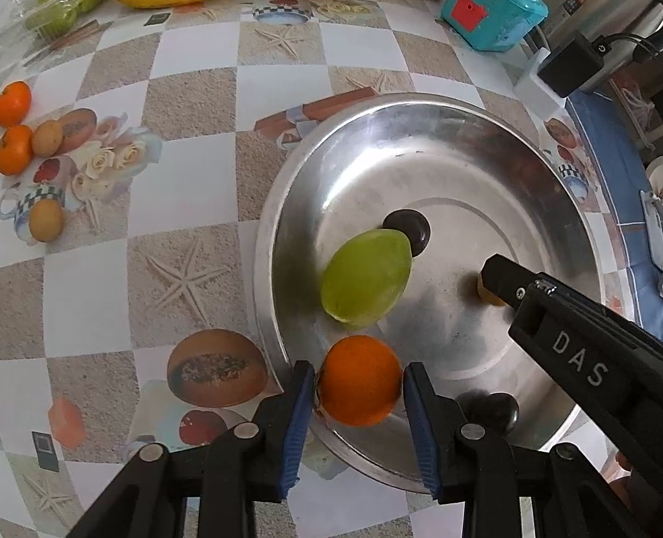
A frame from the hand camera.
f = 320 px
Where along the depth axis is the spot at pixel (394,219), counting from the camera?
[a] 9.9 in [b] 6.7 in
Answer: [b] 6.7 in
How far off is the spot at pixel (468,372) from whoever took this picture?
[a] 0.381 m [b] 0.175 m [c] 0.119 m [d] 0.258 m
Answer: [b] 0.175 m
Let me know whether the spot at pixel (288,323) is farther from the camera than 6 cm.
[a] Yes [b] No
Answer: [a] Yes
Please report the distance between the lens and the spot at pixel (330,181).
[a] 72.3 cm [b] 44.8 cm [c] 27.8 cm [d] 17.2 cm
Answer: [d] 17.2 cm
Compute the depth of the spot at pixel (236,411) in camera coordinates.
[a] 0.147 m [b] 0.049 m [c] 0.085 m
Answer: [a] 0.147 m
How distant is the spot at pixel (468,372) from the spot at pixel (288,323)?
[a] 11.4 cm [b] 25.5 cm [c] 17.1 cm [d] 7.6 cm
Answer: [a] 11.4 cm
